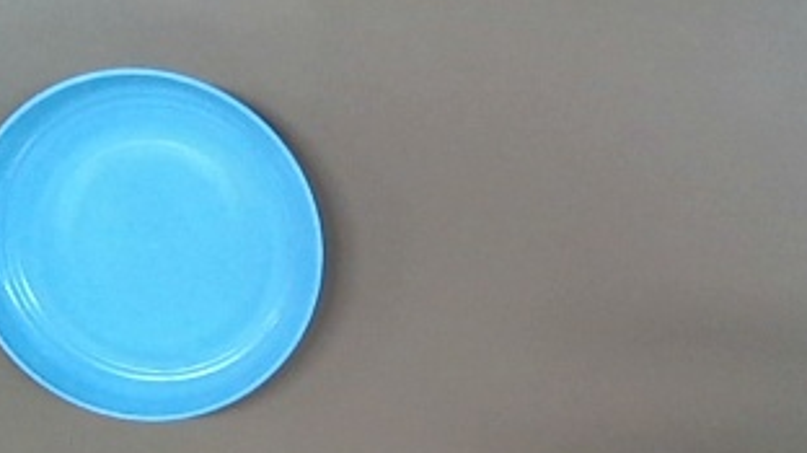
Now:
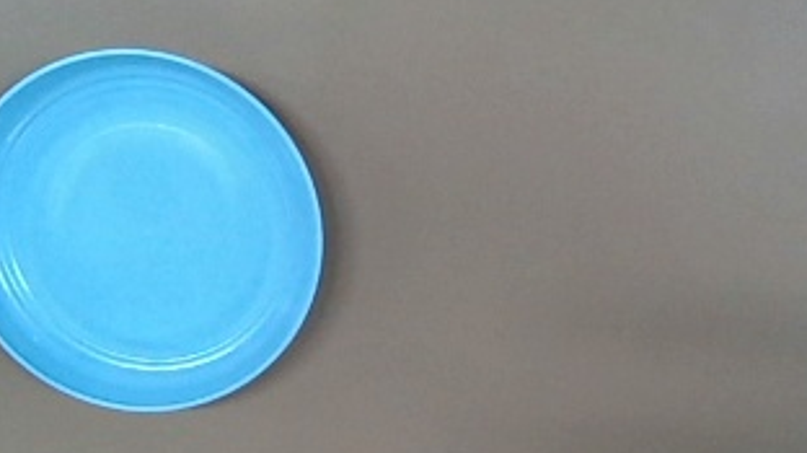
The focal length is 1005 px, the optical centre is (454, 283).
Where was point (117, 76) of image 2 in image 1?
[119, 95]
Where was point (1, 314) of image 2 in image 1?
[11, 329]
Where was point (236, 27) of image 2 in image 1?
[233, 44]
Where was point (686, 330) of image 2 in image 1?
[679, 327]
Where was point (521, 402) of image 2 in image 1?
[520, 402]
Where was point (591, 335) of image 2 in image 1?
[586, 334]
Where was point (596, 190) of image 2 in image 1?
[587, 193]
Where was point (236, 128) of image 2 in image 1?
[236, 142]
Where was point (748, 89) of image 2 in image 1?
[732, 91]
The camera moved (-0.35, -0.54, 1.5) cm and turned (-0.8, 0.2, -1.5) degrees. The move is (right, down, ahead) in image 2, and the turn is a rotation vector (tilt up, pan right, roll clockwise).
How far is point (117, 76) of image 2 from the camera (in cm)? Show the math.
Same point in image 1: (119, 95)
Lens distortion: small
Without the rotation = (119, 95) rotated by (0.8, -0.2, 1.5) degrees = (119, 71)
Disparity in y = 71 - 76 = -5 px, too small to triangulate
Depth by eye ≈ 52.9 cm
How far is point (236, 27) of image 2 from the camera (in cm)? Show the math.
Same point in image 1: (233, 44)
Lens distortion: small
Without the rotation = (233, 44) rotated by (0.8, -0.2, 1.5) degrees = (235, 23)
Disparity in y = 23 - 27 = -4 px, too small to triangulate
Depth by eye ≈ 53.8 cm
